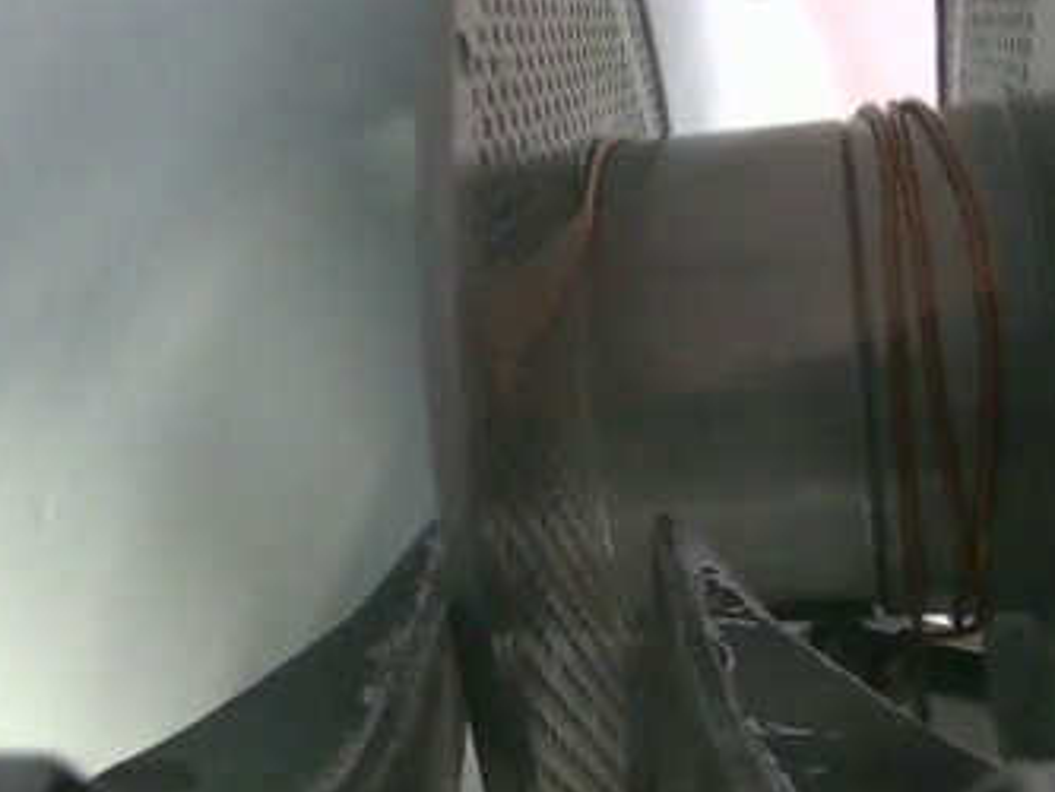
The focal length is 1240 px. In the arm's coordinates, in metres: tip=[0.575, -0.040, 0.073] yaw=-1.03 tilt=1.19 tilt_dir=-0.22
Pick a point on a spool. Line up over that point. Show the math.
Spool: at (670, 315)
Going straight down, the gripper lands at: (562, 549)
Gap right in the picture ~ 0.020 m
Gap up in the picture ~ 0.026 m
Picture right, in the arm's axes = (cos(yaw), sin(yaw)) = (cos(-1.03), sin(-1.03)) = (0.515, -0.857)
Picture up, in the arm's axes = (-sin(yaw), cos(yaw)) = (0.857, 0.515)
Move = gap right * picture right + gap up * picture up = 0.020 * (0.515, -0.857) + 0.026 * (0.857, 0.515) = (0.033, -0.004) m
Goal = tip + move = (0.575, -0.040) + (0.033, -0.004) = (0.608, -0.044) m
Length of the move = sqrt(0.033**2 + (-0.004)**2) = 0.033 m
Lined up before moving (within 0.02 m)? 0.033 >= 0.02, so no
